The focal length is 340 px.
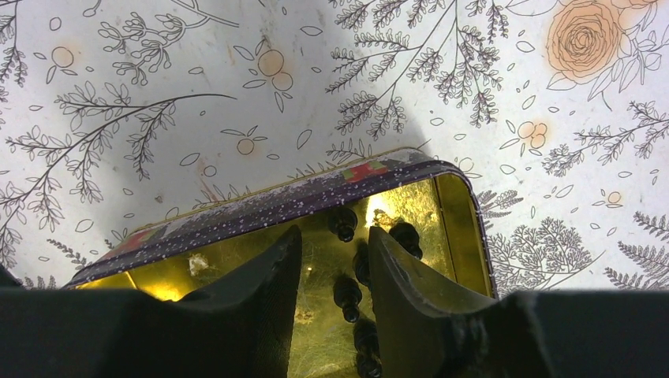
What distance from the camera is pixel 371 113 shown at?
0.563 ft

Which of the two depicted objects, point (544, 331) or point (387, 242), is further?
point (387, 242)

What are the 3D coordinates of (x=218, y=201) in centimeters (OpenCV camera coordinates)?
(-6.2, 0.5, 17.7)

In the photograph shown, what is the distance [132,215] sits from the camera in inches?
6.91

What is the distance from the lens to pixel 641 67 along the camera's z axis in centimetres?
17.7

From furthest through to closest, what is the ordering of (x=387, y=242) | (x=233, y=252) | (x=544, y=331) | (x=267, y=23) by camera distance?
(x=233, y=252)
(x=267, y=23)
(x=387, y=242)
(x=544, y=331)

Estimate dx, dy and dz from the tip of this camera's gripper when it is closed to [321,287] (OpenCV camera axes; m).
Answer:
(-0.008, 0.035, 0.042)

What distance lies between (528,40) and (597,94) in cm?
5.0

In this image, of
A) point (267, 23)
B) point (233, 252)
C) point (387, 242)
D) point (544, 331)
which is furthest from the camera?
point (233, 252)

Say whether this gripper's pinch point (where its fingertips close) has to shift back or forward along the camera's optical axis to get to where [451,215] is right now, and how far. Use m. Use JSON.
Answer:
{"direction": "forward", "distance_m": 0.034}

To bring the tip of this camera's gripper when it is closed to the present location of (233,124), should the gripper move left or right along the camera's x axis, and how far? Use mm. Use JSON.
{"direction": "left", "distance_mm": 50}

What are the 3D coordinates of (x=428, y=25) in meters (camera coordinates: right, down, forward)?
(0.044, -0.080, 0.163)

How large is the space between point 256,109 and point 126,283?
11.5 cm

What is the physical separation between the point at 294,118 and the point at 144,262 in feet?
0.300

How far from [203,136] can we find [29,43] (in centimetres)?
8.3

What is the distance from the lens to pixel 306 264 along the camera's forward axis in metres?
0.187

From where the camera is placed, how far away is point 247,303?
2.67 inches

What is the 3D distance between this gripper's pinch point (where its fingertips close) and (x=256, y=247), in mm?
54

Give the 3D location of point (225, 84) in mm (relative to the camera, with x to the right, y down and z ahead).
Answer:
(-54, -52, 162)

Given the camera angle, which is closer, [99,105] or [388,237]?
[388,237]

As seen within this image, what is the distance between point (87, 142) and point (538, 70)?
0.228 m

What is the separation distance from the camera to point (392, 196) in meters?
0.180

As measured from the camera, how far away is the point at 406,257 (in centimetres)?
10.4

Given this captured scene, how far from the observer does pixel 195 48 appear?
157mm

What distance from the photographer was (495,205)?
7.53 inches

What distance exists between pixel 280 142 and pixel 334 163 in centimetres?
3.0

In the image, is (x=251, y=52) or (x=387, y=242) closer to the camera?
(x=387, y=242)
